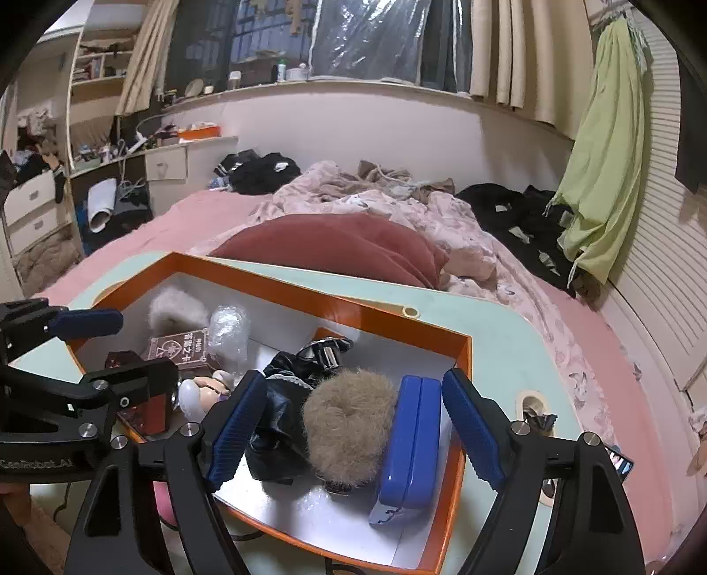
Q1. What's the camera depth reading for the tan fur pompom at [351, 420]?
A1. 109 millimeters

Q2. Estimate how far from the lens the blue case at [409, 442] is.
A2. 93 millimeters

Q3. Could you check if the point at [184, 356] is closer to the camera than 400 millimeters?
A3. Yes

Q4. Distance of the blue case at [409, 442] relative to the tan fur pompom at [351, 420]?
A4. 27 millimeters

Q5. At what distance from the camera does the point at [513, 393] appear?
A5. 190 millimeters

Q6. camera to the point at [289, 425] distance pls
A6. 111 millimeters

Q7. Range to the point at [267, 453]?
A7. 109 millimeters

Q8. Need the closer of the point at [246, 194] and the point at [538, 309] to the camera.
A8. The point at [538, 309]

